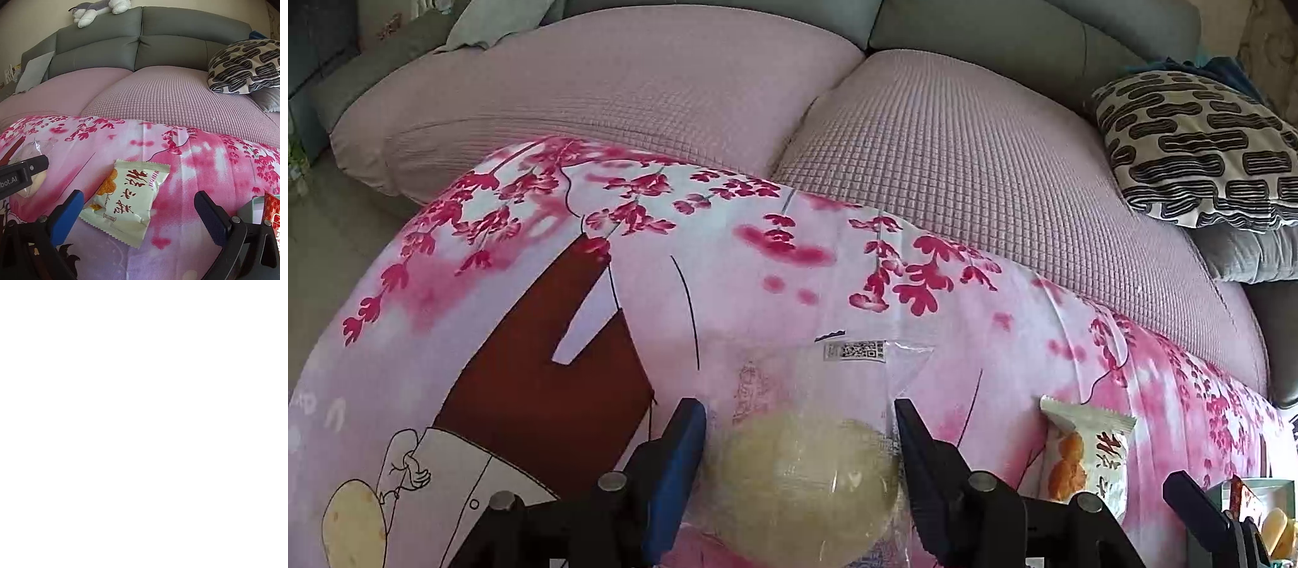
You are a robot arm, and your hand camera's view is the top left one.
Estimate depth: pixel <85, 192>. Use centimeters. Somewhere near 13.0 cm.
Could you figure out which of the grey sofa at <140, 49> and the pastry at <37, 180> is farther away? That would be the grey sofa.
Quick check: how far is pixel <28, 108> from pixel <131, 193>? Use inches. approx 22.3 in
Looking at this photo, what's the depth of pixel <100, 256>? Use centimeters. Approximately 7.9 cm.
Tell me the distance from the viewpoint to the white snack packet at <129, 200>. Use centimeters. The white snack packet at <129, 200> sits about 10.9 cm away.
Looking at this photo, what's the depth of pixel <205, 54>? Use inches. Pixel <205, 54> sits about 21.2 in away.
